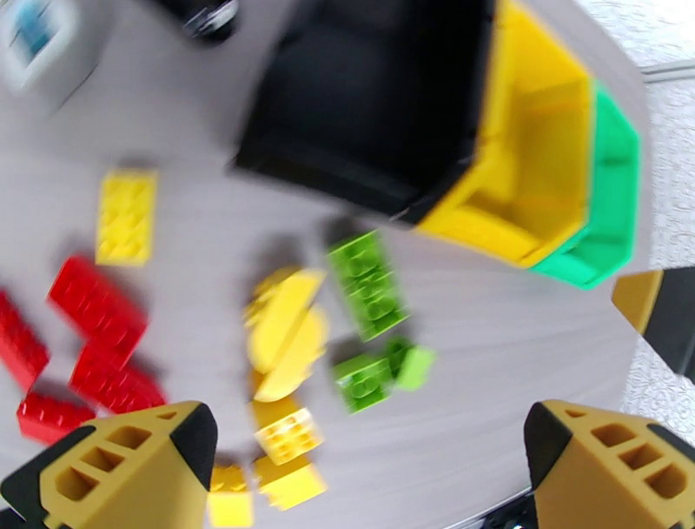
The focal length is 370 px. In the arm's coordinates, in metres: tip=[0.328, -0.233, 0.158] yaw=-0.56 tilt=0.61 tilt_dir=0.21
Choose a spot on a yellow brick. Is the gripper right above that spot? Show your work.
Yellow brick: pixel (126, 201)
Spot straight below the gripper: (266, 331)
Gap right in the image ≈ -0.078 m
Gap up in the image ≈ 0.072 m
Image right, in the arm's axes = (cos(yaw), sin(yaw)) = (cos(-0.56), sin(-0.56)) = (0.847, -0.531)
Image up, in the arm's axes = (-sin(yaw), cos(yaw)) = (0.531, 0.847)
Move = gap right · image right + gap up · image up = -0.078 · (0.847, -0.531) + 0.072 · (0.531, 0.847) = (-0.028, 0.102) m
Goal = tip + move = (0.328, -0.233) + (-0.028, 0.102) = (0.300, -0.131) m
Distance to move = √((-0.028)² + 0.102²) = 0.106 m
Lined up (within 0.02 m)? 0.106 ≥ 0.02, so no
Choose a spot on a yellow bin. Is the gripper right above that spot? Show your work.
Yellow bin: pixel (517, 204)
Spot straight below the gripper: (266, 331)
Gap right in the image ≈ 0.216 m
Gap up in the image ≈ 0.079 m
Image right, in the arm's axes = (cos(yaw), sin(yaw)) = (cos(-0.56), sin(-0.56)) = (0.847, -0.531)
Image up, in the arm's axes = (-sin(yaw), cos(yaw)) = (0.531, 0.847)
Move = gap right · image right + gap up · image up = 0.216 · (0.847, -0.531) + 0.079 · (0.531, 0.847) = (0.225, -0.048) m
Goal = tip + move = (0.328, -0.233) + (0.225, -0.048) = (0.553, -0.281) m
Distance to move = √(0.225² + (-0.048)²) = 0.230 m
Lined up (within 0.02 m)? 0.230 ≥ 0.02, so no
